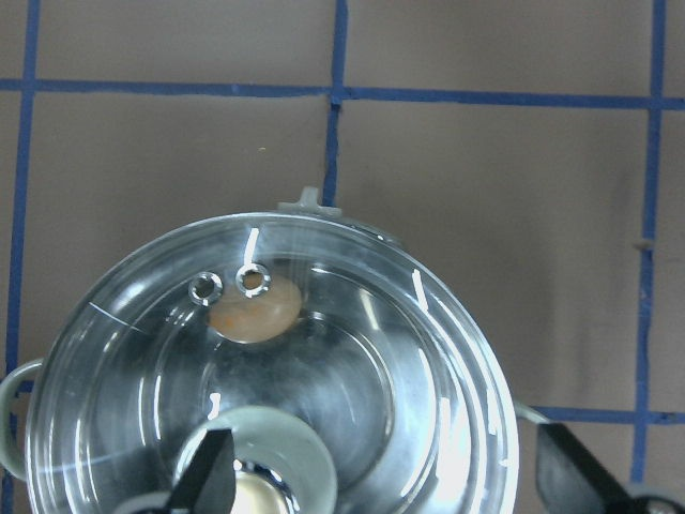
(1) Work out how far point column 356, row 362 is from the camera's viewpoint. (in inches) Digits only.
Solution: 14
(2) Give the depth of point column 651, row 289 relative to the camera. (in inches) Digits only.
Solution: 15
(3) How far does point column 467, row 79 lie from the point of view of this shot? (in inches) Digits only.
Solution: 15
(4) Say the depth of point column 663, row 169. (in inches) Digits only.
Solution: 15
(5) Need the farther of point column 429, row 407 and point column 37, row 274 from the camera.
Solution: point column 37, row 274
